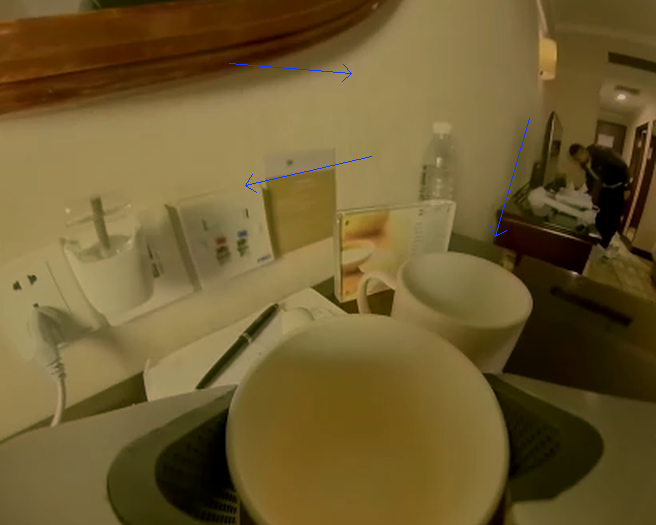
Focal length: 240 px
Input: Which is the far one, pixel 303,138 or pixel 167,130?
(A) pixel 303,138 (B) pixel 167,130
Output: A
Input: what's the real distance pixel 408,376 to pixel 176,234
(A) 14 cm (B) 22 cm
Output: B
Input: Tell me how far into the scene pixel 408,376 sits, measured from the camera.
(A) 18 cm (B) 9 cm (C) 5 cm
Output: B
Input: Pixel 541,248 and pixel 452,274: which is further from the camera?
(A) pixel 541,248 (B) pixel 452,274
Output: A
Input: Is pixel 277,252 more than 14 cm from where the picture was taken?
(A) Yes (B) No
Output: A
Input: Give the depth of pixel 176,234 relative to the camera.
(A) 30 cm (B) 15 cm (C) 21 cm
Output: C
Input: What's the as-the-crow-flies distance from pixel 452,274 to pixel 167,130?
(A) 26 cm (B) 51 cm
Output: A
